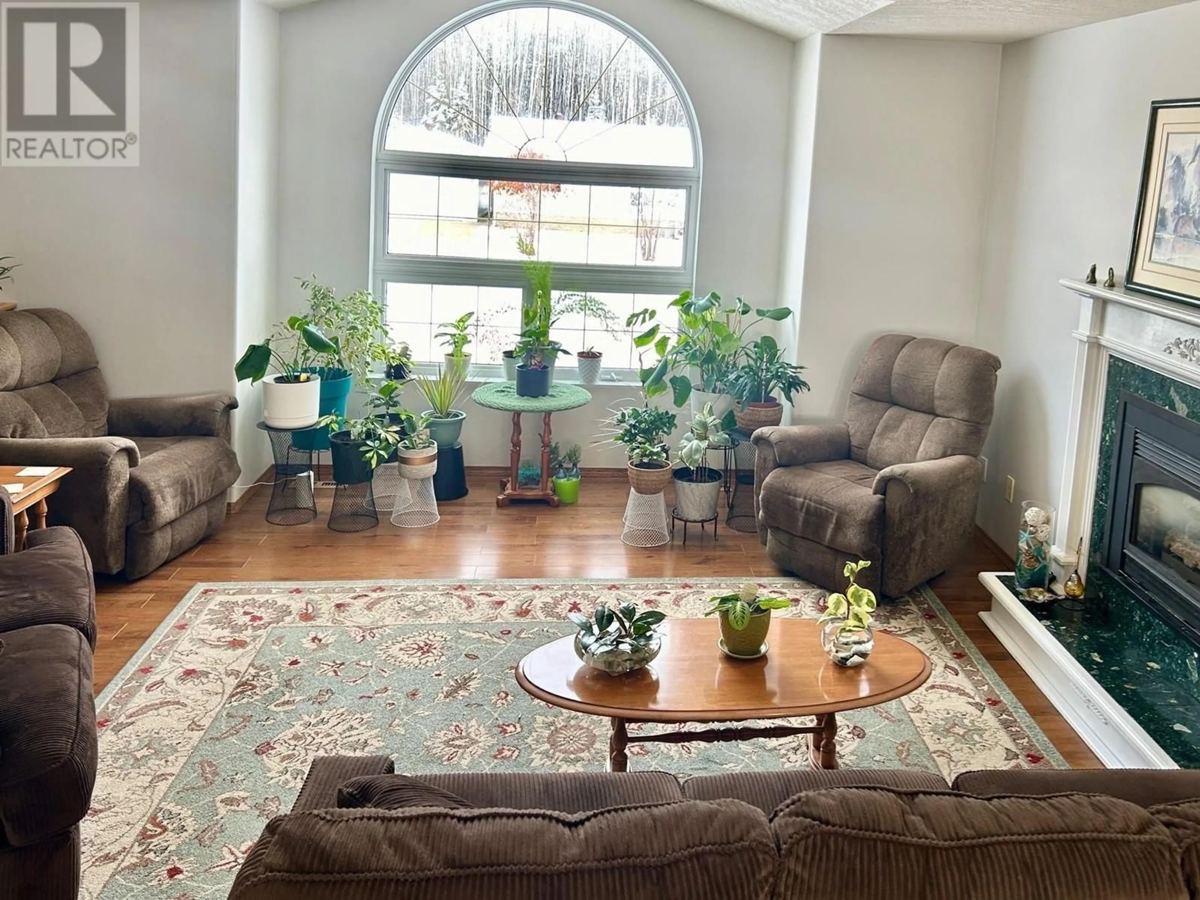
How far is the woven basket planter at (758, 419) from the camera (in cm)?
566.8
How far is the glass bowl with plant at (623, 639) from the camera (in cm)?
299.2
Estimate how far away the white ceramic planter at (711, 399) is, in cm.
591.4
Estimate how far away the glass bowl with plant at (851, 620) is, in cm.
308.8
